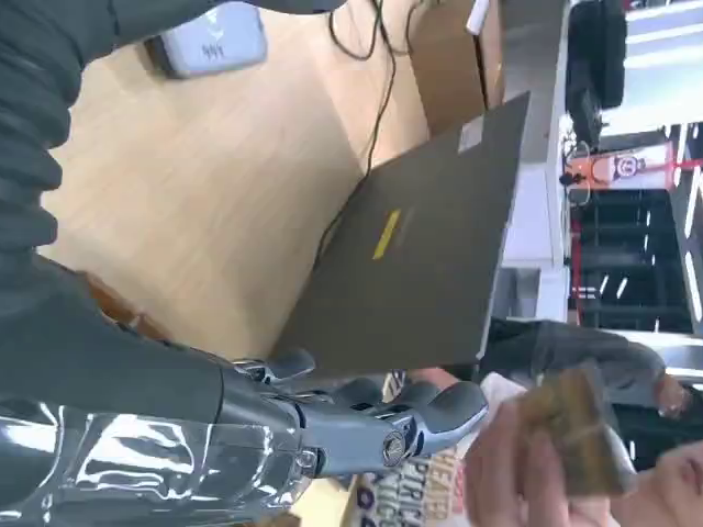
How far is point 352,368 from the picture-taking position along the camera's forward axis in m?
0.386

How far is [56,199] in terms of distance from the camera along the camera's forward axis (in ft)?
0.999

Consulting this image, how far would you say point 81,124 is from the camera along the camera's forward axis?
32.0cm

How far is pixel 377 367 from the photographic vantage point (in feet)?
1.214

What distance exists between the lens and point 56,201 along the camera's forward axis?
0.304m
